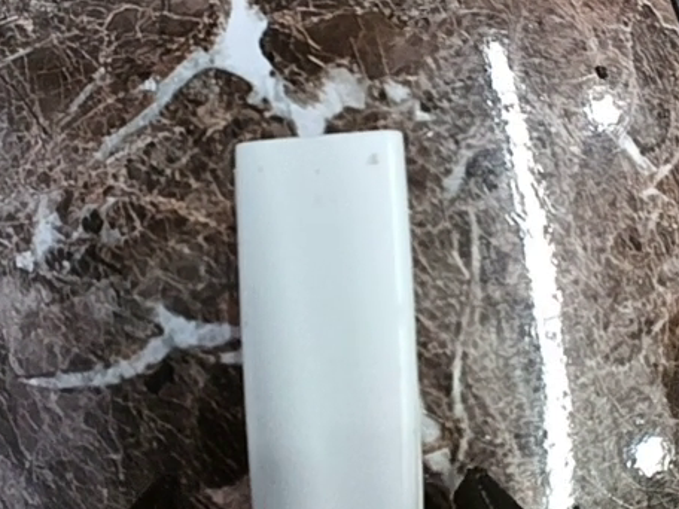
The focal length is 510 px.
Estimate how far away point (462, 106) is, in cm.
10.6
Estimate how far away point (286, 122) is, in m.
0.111
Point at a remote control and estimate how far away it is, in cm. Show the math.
Position in the image: (329, 346)
Opposite edges: (244, 364), (416, 356)
Apparent size = sqrt((416 - 244)^2 + (364 - 356)^2) = 172 px
Real size: about 2.7 cm
Distance = focal length * real size / apparent size = 510 * 2.7 / 172 = 8.0 cm
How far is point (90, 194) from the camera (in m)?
0.115
